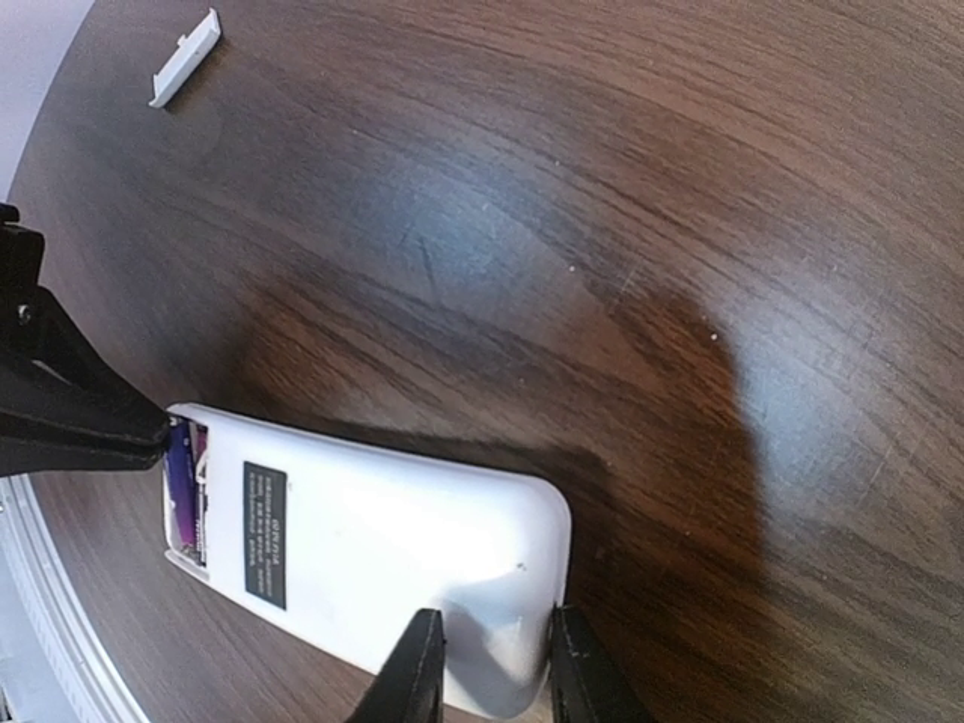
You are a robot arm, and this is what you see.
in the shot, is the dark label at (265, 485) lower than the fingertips no
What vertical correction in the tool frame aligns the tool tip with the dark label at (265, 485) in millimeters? up: 14 mm
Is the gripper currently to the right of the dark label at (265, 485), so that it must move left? yes
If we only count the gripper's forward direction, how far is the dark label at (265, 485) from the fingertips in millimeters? approx. 28 mm
